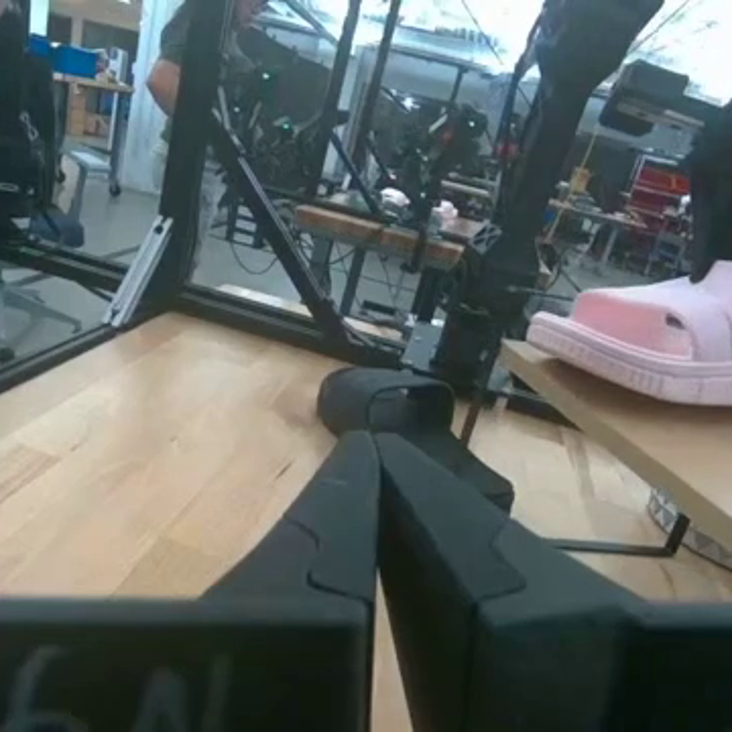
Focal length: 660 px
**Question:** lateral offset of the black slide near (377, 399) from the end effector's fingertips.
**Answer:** Right: 5.4cm

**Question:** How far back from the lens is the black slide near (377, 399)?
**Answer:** Roughly 54.5cm

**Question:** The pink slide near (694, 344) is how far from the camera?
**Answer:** Roughly 32.2cm

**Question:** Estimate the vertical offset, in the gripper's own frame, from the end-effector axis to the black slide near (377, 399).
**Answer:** Down: 16.0cm

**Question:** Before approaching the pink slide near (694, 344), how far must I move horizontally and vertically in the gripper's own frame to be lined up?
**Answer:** Right: 18.4cm / down: 4.7cm

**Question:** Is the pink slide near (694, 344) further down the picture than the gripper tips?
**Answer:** No

